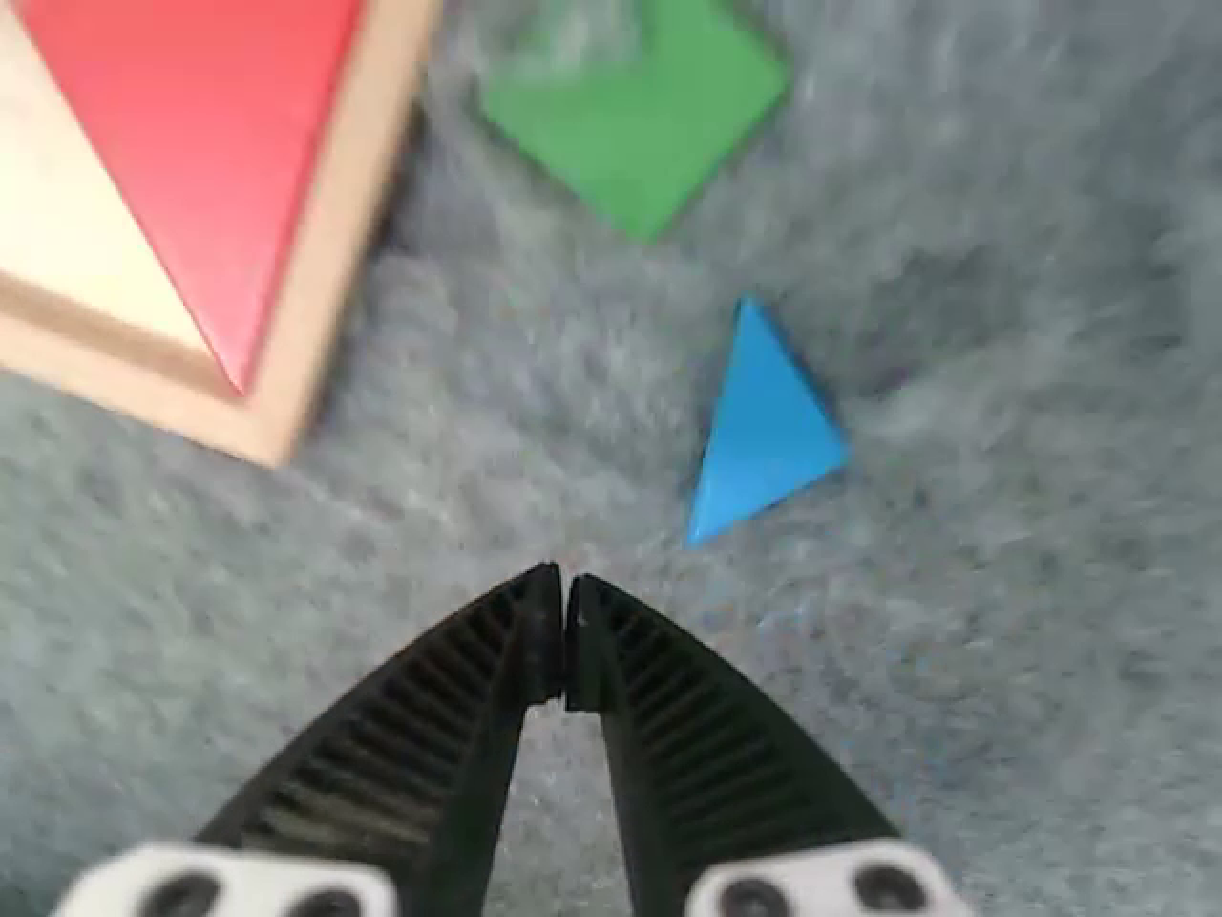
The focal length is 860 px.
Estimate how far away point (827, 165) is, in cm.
14.1
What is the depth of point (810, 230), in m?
0.146
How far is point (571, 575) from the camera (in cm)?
17.5
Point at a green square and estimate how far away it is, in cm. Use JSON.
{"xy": [638, 100], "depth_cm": 13.4}
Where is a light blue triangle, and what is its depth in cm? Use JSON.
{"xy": [764, 430], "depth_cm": 15.0}
